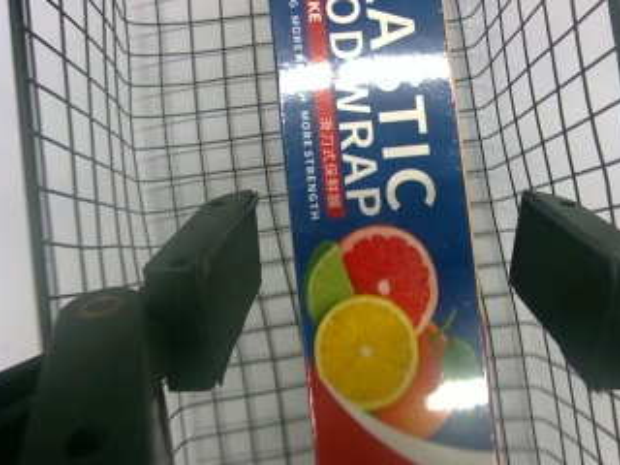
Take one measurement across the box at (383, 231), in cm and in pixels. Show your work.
Actual size ≈ 5.0 cm
Edges: (293, 240), (468, 223)
Size in the image = √((468 - 293)² + (240 - 223)²) = 176 px
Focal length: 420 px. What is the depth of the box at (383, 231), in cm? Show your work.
Distance = focal length × actual size / size in the image = 420 × 5.0 / 176 = 11.9 cm
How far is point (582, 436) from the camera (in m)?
0.175
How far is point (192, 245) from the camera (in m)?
0.077
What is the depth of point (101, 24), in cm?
17.6
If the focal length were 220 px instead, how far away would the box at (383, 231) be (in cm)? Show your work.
Distance = focal length × actual size / size in the image = 220 × 5.0 / 176 = 6.2 cm
